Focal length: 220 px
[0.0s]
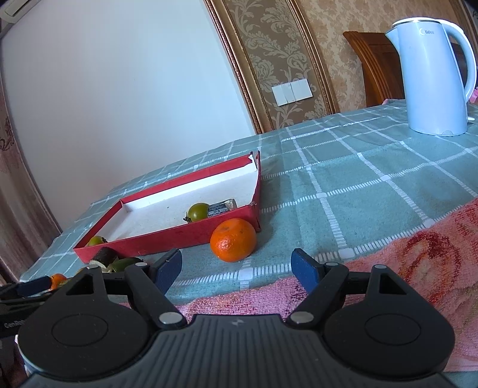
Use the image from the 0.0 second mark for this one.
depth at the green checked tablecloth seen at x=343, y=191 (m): 0.252
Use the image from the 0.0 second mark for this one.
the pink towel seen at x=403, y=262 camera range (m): 0.117
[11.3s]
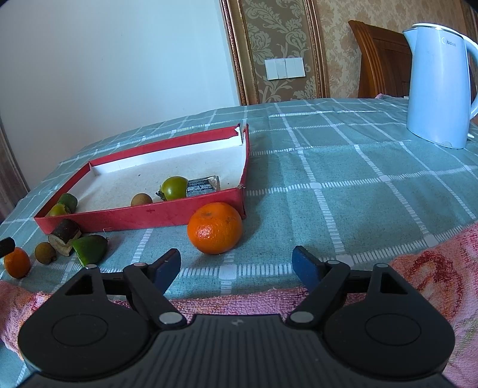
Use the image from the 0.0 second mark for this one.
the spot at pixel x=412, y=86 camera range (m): 0.289
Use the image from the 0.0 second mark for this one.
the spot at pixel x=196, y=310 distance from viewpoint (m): 0.152
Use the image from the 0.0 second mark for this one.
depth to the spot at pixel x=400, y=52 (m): 0.276
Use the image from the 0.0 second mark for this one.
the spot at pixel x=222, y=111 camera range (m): 0.950
